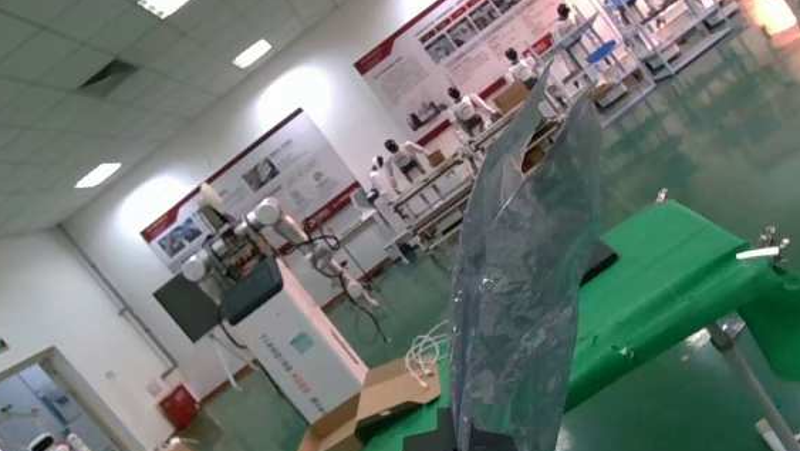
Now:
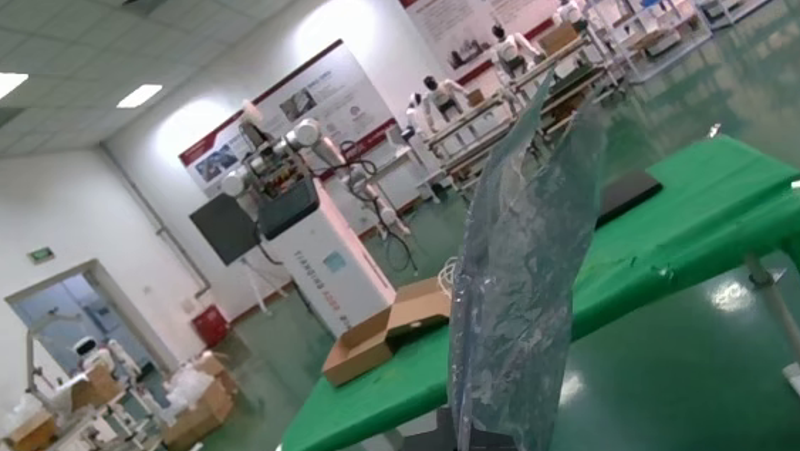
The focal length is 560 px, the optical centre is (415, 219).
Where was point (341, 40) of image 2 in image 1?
[301, 109]
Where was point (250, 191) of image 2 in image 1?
[212, 274]
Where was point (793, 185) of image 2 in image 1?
[738, 257]
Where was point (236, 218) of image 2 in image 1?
[200, 297]
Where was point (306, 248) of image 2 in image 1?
[271, 330]
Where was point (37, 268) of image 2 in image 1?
out of view
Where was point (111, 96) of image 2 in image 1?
[68, 177]
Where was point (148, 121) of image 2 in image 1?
[108, 199]
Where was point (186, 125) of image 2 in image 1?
[148, 201]
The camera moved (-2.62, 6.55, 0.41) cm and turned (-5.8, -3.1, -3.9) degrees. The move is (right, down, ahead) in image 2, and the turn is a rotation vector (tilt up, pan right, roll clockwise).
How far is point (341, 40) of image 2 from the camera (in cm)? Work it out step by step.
Same point in image 1: (301, 109)
Lens distortion: small
Without the rotation = (301, 109) rotated by (5.8, 3.1, 3.9) degrees = (339, 43)
Shift in y = 43 − 40 = 3 px, too small to triangulate
Depth ≈ 915.4 cm
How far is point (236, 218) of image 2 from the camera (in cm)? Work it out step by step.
Same point in image 1: (200, 297)
Lens distortion: small
Without the rotation = (200, 297) rotated by (5.8, 3.1, 3.9) degrees = (233, 226)
Shift in y = 226 − 218 = 8 px, too small to triangulate
Depth ≈ 874.0 cm
